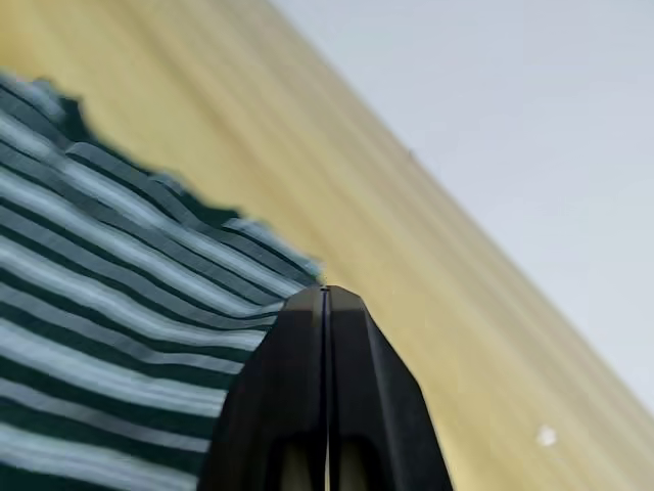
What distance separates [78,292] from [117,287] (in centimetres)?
1.7

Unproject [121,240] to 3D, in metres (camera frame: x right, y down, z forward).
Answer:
(-0.120, -0.013, 0.182)

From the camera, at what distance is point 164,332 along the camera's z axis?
0.168 m

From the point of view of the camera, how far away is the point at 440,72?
23.40 inches

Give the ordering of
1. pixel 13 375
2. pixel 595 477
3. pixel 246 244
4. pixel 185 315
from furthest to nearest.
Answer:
pixel 595 477 → pixel 246 244 → pixel 185 315 → pixel 13 375

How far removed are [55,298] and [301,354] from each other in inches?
5.95

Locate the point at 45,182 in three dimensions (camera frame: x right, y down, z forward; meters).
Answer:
(-0.161, -0.046, 0.176)

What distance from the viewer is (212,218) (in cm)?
23.3

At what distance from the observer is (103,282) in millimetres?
164

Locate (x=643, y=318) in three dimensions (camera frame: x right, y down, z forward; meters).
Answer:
(0.553, 0.097, 0.535)

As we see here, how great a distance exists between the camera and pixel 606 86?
18.32 inches

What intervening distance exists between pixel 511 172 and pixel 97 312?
2.203 feet

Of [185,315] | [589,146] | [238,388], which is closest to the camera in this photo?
[238,388]

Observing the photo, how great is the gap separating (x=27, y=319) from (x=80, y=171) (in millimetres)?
101

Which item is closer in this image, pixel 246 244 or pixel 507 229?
pixel 246 244

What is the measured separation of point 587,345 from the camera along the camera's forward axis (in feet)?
1.985

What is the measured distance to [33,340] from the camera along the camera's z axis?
0.136 m

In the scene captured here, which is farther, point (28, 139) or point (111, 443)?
point (28, 139)

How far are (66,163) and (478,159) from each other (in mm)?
650

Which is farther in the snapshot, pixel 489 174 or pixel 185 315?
pixel 489 174

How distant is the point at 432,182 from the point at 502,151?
0.142m

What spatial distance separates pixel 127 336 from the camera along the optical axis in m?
0.158

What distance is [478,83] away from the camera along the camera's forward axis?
567 millimetres
